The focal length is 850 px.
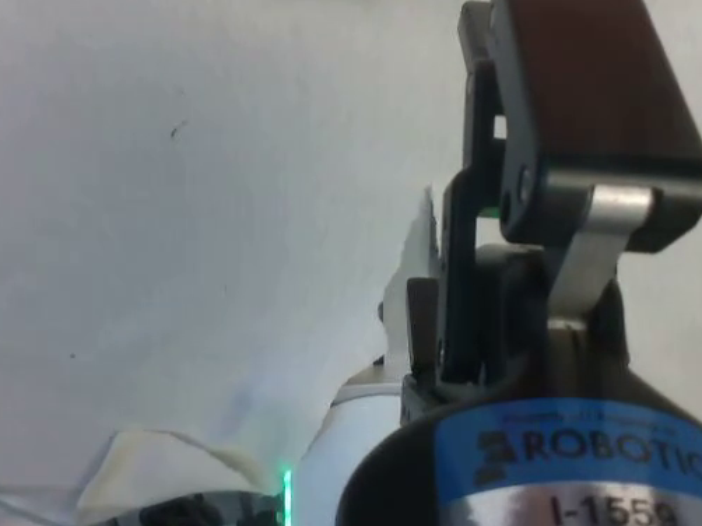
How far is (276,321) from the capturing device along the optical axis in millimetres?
600

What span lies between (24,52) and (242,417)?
1.025 ft

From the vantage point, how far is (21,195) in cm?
52.5

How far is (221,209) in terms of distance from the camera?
1.759 feet

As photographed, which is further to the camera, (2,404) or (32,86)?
(2,404)

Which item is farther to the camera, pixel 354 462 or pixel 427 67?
pixel 354 462

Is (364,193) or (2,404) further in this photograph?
(2,404)

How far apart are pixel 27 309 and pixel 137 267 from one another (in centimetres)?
8.8

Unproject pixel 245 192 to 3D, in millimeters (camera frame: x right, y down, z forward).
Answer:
(-65, -44, 528)

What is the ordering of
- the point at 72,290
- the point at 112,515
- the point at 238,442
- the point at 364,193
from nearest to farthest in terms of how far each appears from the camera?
the point at 364,193 < the point at 72,290 < the point at 238,442 < the point at 112,515

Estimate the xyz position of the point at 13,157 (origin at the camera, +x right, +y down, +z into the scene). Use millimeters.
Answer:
(-198, -62, 507)

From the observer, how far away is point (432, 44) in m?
0.47

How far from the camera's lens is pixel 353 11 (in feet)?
1.49

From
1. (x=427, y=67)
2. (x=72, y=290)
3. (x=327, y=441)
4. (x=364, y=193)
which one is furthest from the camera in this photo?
(x=327, y=441)

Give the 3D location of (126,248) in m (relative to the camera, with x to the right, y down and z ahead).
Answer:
(-0.145, -0.009, 0.555)

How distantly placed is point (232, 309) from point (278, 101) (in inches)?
6.66

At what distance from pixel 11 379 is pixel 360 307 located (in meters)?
0.27

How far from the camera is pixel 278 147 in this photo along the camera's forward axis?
0.51m

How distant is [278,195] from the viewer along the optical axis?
0.53 m

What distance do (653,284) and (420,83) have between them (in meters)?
0.23

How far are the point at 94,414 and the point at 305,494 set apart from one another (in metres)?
0.18

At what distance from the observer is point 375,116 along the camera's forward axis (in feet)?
1.62

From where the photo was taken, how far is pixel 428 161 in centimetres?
51.7
